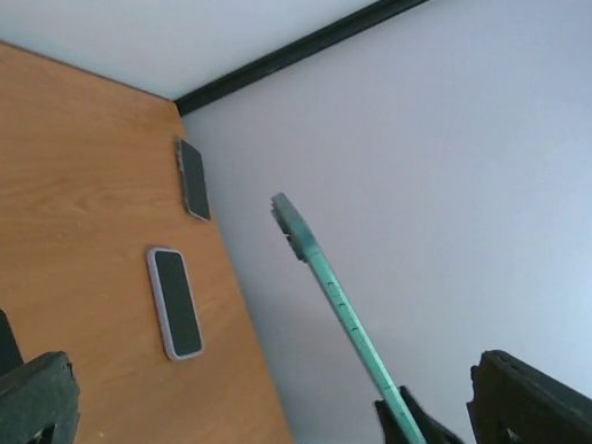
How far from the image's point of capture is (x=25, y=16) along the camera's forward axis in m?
0.456

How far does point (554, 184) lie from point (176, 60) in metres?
0.644

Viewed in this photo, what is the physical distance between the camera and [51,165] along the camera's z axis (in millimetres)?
481

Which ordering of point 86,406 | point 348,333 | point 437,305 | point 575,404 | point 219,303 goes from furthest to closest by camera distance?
point 437,305, point 219,303, point 86,406, point 348,333, point 575,404

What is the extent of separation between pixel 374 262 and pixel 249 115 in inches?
14.45

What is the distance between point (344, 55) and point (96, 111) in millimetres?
451

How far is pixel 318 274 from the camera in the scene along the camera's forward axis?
19.1 cm

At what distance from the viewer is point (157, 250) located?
0.606 meters

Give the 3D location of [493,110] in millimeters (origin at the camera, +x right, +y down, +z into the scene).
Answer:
(330, -187, 769)

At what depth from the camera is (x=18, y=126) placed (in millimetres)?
454

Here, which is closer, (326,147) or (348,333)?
(348,333)

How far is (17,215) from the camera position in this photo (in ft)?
1.372

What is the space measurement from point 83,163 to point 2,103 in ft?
0.371

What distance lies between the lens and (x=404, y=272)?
2.705ft

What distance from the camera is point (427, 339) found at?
2.705 feet

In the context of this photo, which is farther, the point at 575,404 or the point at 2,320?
the point at 2,320

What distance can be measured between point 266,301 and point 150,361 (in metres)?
0.374

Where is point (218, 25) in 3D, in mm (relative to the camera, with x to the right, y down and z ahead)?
(-112, -285, 638)

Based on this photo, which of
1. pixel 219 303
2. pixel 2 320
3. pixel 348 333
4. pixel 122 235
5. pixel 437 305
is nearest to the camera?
pixel 348 333

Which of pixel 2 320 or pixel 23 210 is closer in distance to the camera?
pixel 2 320

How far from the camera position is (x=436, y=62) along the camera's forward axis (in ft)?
2.570

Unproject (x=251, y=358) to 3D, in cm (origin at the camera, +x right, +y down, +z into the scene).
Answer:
(-7.9, 24.1, 79.2)

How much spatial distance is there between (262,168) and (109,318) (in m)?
0.457
